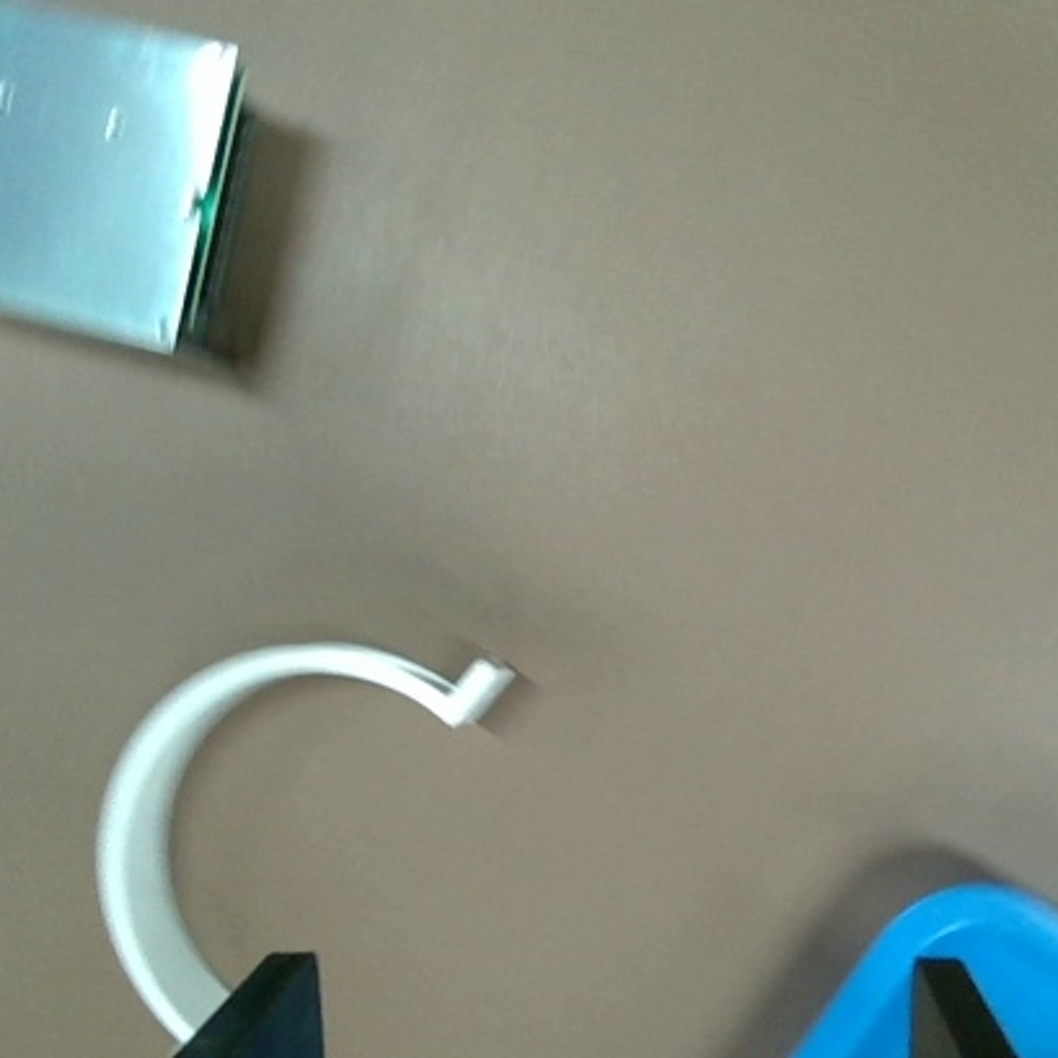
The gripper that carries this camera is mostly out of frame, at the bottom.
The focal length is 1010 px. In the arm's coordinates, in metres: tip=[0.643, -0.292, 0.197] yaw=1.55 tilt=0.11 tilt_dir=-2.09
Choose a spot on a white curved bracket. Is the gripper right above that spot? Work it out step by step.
White curved bracket: at (166, 968)
Spot straight below the gripper: (703, 782)
Gap right in the image: about -0.202 m
Gap up in the image: about -0.068 m
Image right, in the arm's axes = (cos(yaw), sin(yaw)) = (cos(1.55), sin(1.55)) = (0.021, 1.000)
Image up, in the arm's axes = (-sin(yaw), cos(yaw)) = (-1.000, 0.021)
Move = gap right * image right + gap up * image up = -0.202 * (0.021, 1.000) + (-0.068) * (-1.000, 0.021) = (0.064, -0.203) m
Target = tip + move = (0.643, -0.292) + (0.064, -0.203) = (0.707, -0.495) m
Distance to move = sqrt(0.064^2 + (-0.203)^2) = 0.213 m
Lined up (within 0.02 m)? 0.213 >= 0.02, so no
